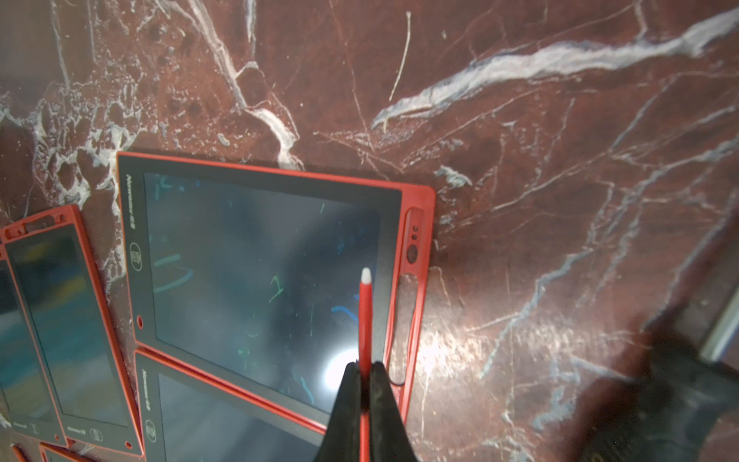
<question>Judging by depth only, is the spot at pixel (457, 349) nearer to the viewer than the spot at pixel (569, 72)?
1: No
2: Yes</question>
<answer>1: No</answer>
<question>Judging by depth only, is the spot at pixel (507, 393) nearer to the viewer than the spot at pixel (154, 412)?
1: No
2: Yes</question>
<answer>2: Yes</answer>
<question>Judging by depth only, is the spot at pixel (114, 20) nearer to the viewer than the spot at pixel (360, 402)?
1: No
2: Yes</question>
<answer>1: No</answer>
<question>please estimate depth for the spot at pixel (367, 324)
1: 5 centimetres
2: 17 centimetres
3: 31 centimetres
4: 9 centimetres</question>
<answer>4: 9 centimetres</answer>
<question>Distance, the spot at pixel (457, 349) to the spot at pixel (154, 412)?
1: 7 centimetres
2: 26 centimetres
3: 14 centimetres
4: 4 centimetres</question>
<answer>2: 26 centimetres</answer>
